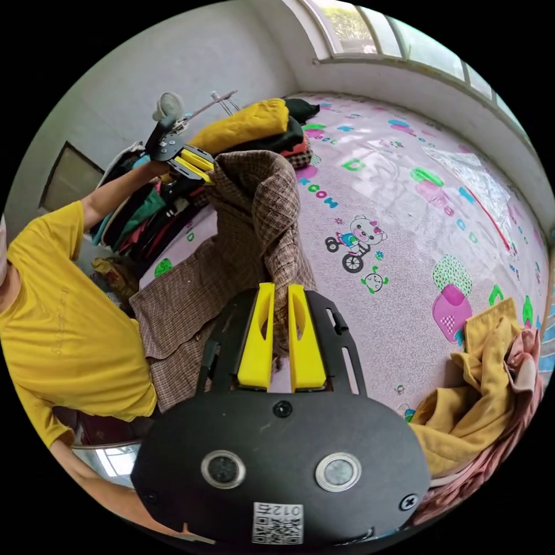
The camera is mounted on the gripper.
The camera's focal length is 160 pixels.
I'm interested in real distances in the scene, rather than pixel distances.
The Euclidean distance from the spot at (387, 210) to the spot at (237, 276) measures five hundred six millimetres.
Between the spot at (296, 159) and the spot at (365, 228), the one lying at greater depth is the spot at (296, 159).
Measured in 3D, the distance from the spot at (225, 276) to the spot at (365, 228) is four hundred forty-nine millimetres.
The spot at (182, 330) is farther from the camera than the spot at (387, 210) by seventy-five millimetres.
The depth of the spot at (225, 276) is four hundred ninety-two millimetres.
The range from the camera to the spot at (221, 295) is four hundred seventy-seven millimetres.
In camera coordinates, the spot at (237, 276) has a depth of four hundred sixty-nine millimetres.
